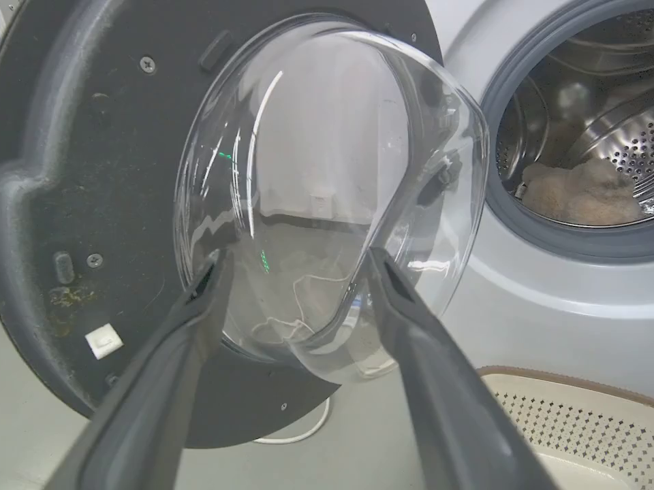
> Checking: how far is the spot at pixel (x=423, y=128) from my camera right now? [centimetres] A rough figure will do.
Roughly 26 cm from the viewpoint.
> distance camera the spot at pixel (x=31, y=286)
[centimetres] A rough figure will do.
About 15 cm.
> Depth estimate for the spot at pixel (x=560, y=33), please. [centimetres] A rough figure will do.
I'd estimate 38 cm.
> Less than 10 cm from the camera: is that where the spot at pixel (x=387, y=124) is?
no
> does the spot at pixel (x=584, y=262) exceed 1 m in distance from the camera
no
